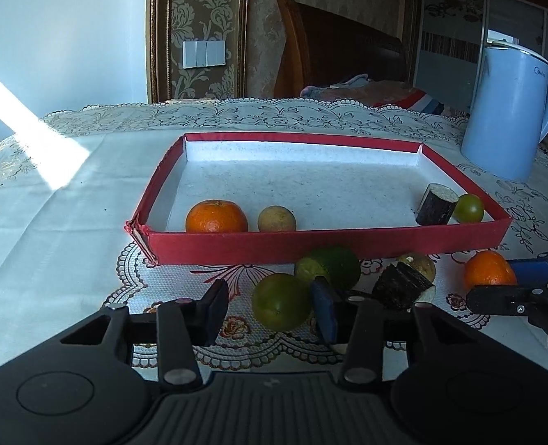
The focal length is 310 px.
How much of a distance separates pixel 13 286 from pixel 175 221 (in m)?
0.15

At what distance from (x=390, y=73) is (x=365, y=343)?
243.7cm

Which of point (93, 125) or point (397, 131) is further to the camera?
point (397, 131)

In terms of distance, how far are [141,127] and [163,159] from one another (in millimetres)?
253

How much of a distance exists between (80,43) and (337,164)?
76.7 cm

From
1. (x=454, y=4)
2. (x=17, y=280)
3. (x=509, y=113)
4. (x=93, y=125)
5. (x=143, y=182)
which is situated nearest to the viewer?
(x=17, y=280)

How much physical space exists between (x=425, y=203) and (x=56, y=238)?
1.077 ft

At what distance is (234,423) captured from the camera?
0.150 ft

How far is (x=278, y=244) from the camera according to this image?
0.20 metres

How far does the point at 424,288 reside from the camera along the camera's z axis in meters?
0.15

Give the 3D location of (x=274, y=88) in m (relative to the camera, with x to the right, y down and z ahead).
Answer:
(0.005, -0.591, 1.273)

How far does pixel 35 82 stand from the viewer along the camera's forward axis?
0.56m

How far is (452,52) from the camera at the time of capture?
2.75 meters

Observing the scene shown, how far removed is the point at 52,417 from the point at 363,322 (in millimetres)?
86

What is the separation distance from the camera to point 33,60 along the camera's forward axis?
20.59 inches

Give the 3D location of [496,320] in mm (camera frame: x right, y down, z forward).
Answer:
(163, 74, 173)

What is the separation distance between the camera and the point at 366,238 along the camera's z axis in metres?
0.20

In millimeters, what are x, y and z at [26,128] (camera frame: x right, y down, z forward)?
(-541, -200, 483)

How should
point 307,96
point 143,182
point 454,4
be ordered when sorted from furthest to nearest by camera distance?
point 454,4, point 307,96, point 143,182

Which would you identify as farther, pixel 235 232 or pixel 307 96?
pixel 307 96

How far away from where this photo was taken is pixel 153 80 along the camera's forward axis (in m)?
0.77

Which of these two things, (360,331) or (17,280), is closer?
(360,331)

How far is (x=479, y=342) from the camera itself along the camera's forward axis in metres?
0.06
